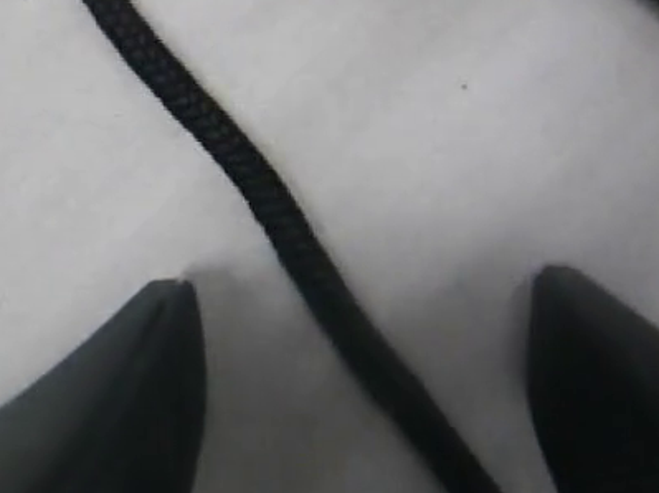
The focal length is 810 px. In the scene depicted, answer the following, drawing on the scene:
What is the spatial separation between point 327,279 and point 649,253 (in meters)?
0.047

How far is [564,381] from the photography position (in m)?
0.102

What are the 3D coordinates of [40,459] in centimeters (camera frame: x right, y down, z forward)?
(-2.4, 1.8, 7.3)

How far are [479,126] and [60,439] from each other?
7.3cm

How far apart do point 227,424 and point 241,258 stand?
2.4 centimetres

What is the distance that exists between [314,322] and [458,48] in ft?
0.154

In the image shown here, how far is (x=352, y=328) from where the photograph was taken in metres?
0.121

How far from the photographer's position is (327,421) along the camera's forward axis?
12.3cm

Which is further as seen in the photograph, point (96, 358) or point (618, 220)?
point (618, 220)

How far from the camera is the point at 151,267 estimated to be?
125 millimetres

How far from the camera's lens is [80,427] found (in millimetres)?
79

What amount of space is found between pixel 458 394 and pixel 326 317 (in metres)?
0.022

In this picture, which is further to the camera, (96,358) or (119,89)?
(119,89)

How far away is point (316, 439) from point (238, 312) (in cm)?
2.2

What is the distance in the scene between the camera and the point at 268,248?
4.86 inches

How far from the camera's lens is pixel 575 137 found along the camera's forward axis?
4.71 inches

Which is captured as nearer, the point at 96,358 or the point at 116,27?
the point at 96,358

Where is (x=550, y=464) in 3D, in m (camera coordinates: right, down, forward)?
(0.029, 0.028, 0.111)

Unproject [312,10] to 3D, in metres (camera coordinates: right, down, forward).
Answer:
(-0.003, -0.037, 0.123)

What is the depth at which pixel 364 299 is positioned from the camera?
12.2cm

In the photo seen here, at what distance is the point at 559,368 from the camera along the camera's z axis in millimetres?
104
